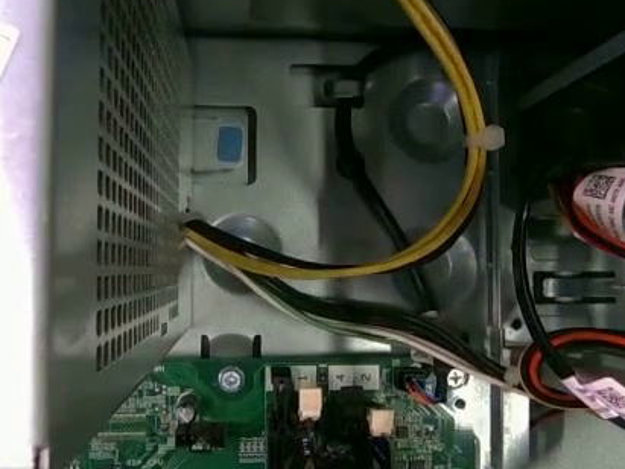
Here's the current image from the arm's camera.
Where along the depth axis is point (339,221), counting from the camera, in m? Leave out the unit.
0.209
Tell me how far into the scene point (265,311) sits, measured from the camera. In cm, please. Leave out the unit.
20.2
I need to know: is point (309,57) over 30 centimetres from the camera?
No.
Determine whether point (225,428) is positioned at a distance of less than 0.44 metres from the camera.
Yes.
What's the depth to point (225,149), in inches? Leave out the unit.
8.1
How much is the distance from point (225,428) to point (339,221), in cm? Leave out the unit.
7.8
